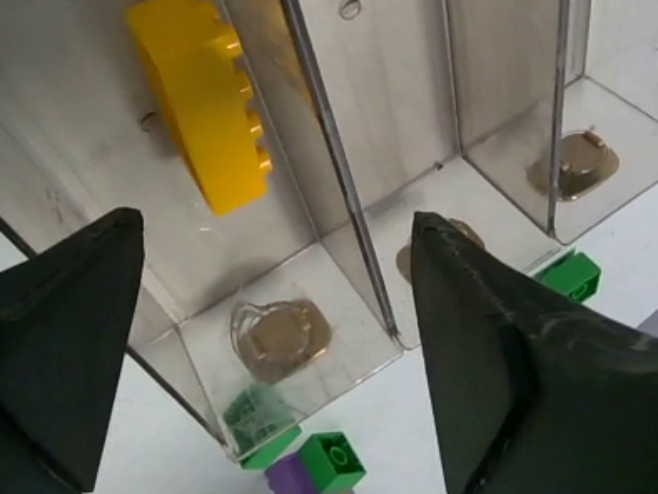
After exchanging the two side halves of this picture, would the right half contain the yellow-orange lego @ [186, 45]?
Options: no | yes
yes
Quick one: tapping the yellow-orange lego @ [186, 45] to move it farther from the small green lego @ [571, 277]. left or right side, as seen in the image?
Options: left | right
right
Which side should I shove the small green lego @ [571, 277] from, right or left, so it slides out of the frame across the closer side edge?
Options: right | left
left
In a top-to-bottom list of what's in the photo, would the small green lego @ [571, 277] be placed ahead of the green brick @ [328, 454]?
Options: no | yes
yes
